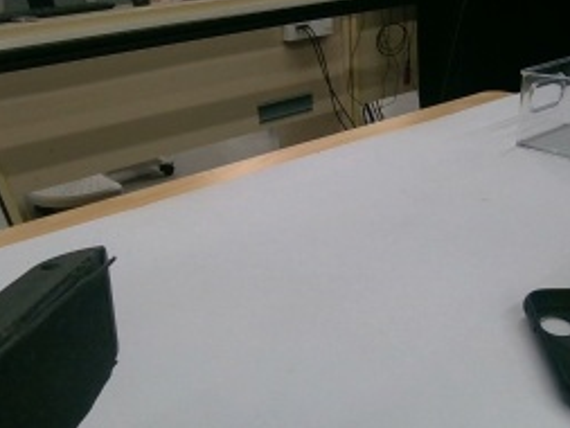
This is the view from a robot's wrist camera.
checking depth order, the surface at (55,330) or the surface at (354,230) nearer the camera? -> The surface at (55,330).
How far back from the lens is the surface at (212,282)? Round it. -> About 0.32 m.
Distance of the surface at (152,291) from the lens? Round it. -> About 0.32 m.
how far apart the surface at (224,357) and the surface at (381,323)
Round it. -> About 0.09 m.
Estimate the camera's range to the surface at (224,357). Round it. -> About 0.26 m.
